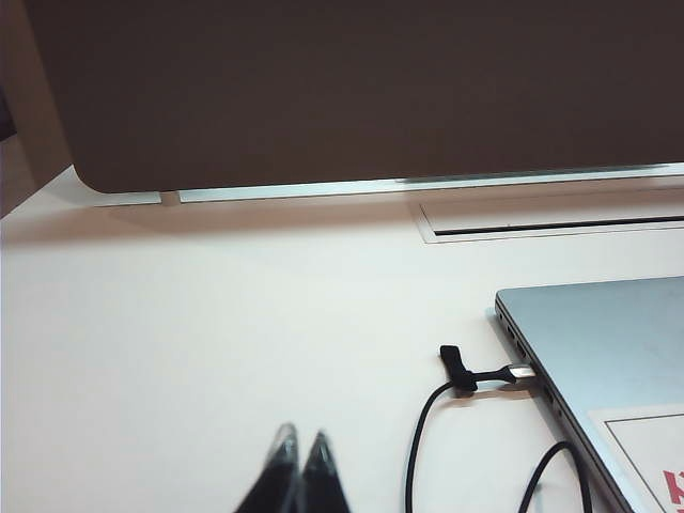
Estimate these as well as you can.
Operator: Distance between end-effector fingertips and the laptop near column 602, row 344 (centimeters)?
Robot: ~29.5 cm
